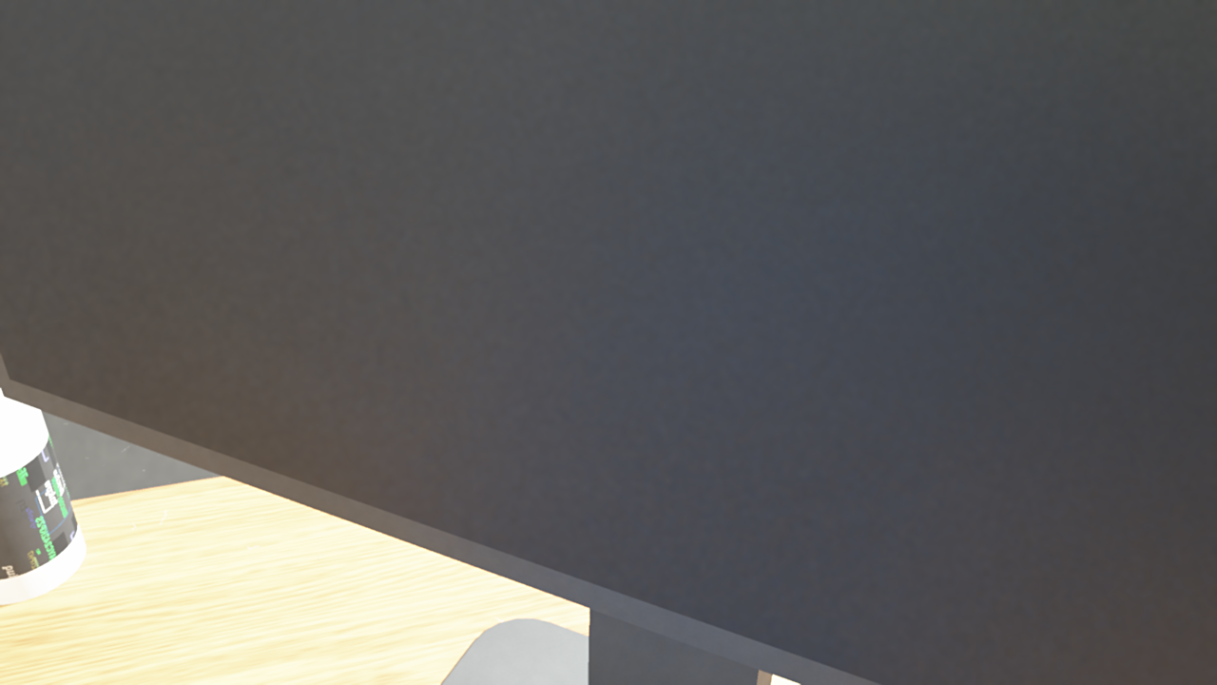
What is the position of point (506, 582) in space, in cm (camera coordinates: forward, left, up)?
(46.7, 5.0, -11.7)

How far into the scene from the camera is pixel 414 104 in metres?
0.228

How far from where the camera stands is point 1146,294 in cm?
17.7

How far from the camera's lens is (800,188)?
19.6 centimetres

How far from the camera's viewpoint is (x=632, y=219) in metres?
0.216

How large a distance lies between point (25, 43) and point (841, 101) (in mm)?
235

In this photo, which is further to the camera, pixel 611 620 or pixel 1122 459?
pixel 611 620

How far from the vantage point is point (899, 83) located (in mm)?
179

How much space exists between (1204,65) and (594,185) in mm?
118

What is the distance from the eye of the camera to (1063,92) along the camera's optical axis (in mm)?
168

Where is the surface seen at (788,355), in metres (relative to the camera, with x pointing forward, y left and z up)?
(0.215, -0.041, -0.003)

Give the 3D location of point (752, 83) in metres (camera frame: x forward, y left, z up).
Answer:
(0.191, -0.029, 0.052)

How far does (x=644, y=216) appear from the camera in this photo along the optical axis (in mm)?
215

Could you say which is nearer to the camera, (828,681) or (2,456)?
(828,681)

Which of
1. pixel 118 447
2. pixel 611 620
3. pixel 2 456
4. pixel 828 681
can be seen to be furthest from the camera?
pixel 118 447

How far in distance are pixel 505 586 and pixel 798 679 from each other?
0.229 meters

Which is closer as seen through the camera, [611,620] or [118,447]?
[611,620]

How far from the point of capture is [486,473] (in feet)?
0.903

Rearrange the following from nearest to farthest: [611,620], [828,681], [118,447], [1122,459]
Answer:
[1122,459] → [828,681] → [611,620] → [118,447]

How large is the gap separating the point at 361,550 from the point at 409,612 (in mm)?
52

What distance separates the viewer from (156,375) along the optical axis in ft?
1.058

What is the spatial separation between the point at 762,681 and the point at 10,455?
34.0 cm

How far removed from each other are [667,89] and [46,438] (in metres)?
0.378
